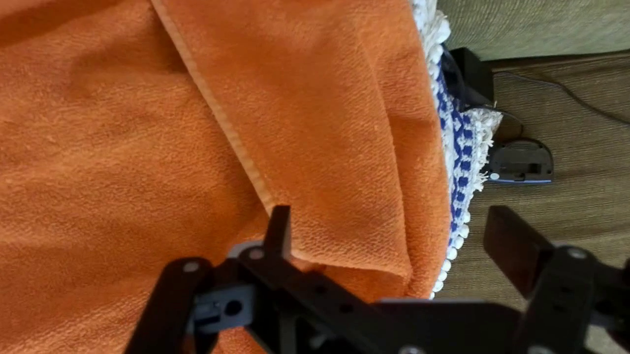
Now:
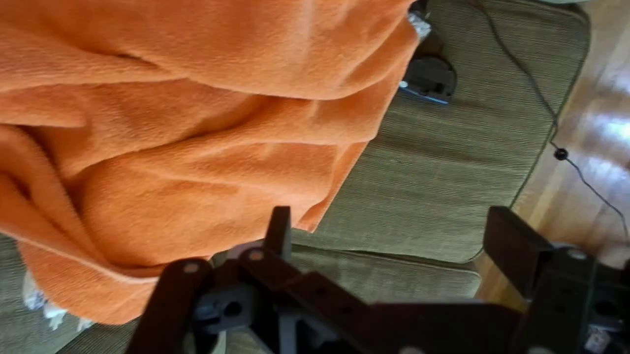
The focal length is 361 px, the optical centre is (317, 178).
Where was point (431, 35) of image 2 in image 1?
[504, 120]
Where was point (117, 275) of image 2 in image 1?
out of view
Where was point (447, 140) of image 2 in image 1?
[564, 218]
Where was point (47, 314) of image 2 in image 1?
out of view
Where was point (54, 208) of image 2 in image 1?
out of view
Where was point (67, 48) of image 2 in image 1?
hidden
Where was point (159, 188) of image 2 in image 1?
out of view
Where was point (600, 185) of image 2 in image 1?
out of view
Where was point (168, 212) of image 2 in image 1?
out of view
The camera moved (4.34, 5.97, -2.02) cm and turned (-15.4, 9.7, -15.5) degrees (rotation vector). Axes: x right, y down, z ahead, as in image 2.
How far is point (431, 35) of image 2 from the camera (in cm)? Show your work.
In image 1: (504, 120)
Lens distortion: small
Without the rotation = (504, 120) rotated by (15.4, -9.7, 15.5) degrees = (462, 68)
Shift in y = 68 − 35 = 33 px
Pixels from centre = 68 − 178 = -110 px
Depth = (focal length × move down − pixels from centre × move ahead) / shift = (361 × 5.97 − (-110) × (-2.02)) / 33 = (2155.17 − 222.2) / 33 = 1932.97 / 33 = 58.6 cm
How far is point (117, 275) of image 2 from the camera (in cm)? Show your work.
In image 1: out of view, so can't triangulate
Depth ≈ 27.1 cm
